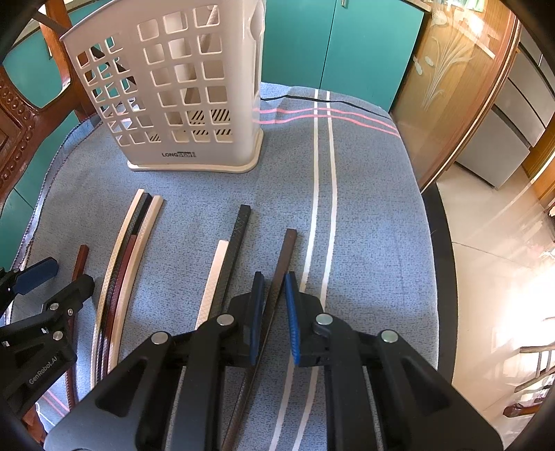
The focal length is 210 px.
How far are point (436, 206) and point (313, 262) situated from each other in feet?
3.052

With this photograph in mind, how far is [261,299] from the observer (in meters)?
0.097

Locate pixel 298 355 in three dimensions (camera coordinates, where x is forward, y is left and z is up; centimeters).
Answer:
(6.6, -0.9, -4.7)

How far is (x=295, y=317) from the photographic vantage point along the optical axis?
84mm

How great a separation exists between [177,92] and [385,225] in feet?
0.541

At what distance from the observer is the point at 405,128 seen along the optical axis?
81.6 centimetres

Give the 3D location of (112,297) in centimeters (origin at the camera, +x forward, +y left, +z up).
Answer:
(11.1, 11.2, -5.0)

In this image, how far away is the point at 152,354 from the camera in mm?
56

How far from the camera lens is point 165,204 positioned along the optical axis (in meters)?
0.151

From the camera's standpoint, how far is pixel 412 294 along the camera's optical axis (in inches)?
4.40

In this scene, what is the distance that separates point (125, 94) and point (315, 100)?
0.604 ft

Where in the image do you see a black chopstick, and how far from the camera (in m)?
[225, 264], 0.126 m

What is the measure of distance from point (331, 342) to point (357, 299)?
59mm

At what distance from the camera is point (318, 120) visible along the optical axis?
7.29 inches

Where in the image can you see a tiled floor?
(493, 264)

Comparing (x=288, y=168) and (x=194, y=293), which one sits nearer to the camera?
(x=194, y=293)

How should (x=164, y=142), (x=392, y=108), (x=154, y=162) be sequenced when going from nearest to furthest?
(x=164, y=142), (x=154, y=162), (x=392, y=108)

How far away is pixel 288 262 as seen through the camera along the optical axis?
13.0cm

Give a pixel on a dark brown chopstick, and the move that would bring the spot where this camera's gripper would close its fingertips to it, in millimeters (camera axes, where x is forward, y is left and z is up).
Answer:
(283, 264), offset (0, -4, 13)

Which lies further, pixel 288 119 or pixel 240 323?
pixel 288 119
